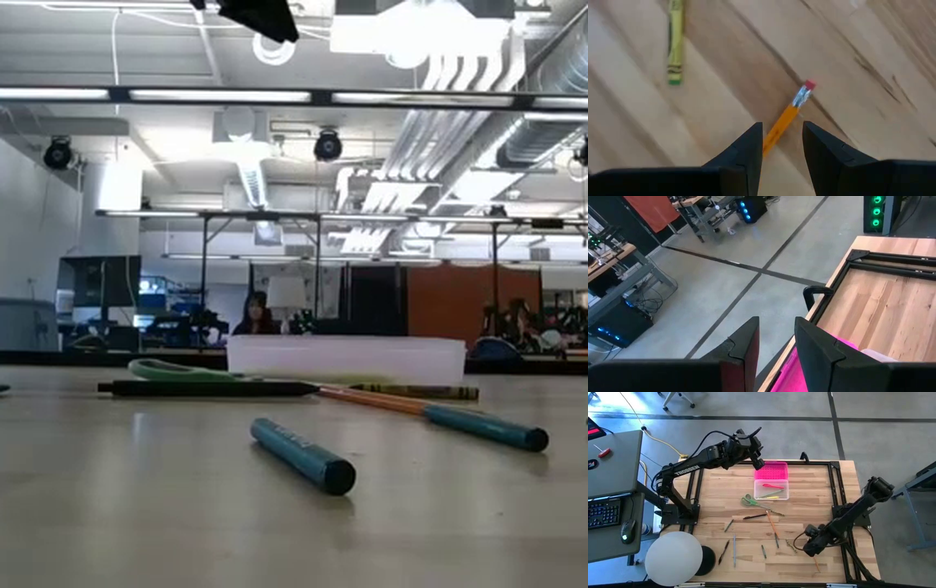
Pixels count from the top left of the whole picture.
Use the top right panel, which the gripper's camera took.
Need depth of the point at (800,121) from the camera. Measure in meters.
0.13 meters.
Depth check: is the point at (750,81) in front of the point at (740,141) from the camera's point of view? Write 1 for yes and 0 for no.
0
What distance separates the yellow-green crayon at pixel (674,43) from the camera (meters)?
0.13 meters.
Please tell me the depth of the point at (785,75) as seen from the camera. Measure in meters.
0.12 meters.
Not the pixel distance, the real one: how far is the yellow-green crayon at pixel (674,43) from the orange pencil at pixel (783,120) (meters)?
0.10 meters.
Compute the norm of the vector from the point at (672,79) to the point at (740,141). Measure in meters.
0.09 meters.
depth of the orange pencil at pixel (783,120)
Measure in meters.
0.12 meters.
